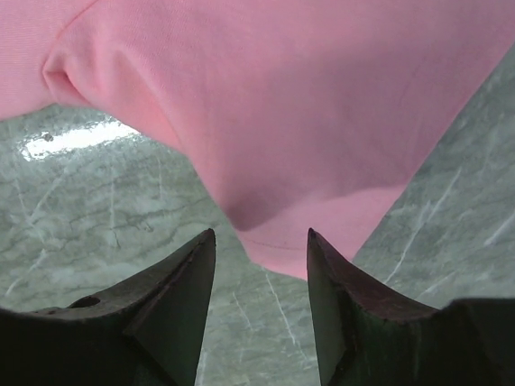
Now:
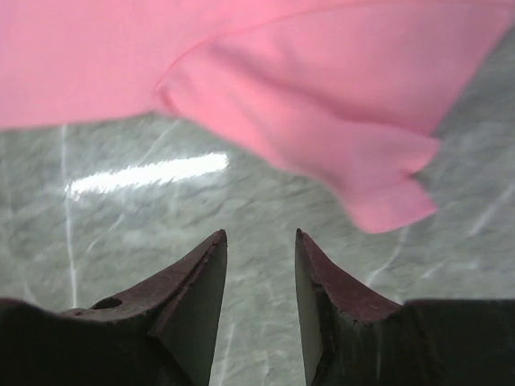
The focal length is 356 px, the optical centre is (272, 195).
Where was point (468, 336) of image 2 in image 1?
on the gripper
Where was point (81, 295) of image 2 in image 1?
hidden
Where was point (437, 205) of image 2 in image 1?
[449, 215]
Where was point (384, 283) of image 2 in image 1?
hidden
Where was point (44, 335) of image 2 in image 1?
on the gripper
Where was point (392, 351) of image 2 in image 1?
on the gripper
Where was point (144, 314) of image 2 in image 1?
on the gripper
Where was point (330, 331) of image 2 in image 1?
on the gripper
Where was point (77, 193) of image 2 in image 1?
out of view
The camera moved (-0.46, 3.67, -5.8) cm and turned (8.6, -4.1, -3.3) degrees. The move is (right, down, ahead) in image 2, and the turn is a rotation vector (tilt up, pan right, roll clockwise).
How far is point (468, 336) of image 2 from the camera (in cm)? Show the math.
Match in image 1: it moves with the camera, so can't triangulate
Estimated depth ≈ 3.1 cm
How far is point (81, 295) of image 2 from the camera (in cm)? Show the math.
Match in image 1: hidden, so can't triangulate
Estimated depth ≈ 27.4 cm
